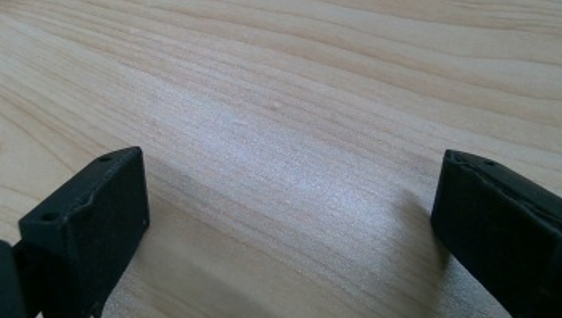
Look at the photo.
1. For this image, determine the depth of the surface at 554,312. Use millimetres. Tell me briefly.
About 64 mm.
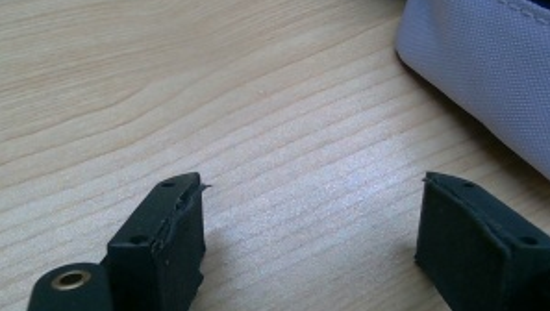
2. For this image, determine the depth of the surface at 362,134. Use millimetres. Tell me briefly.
About 130 mm.
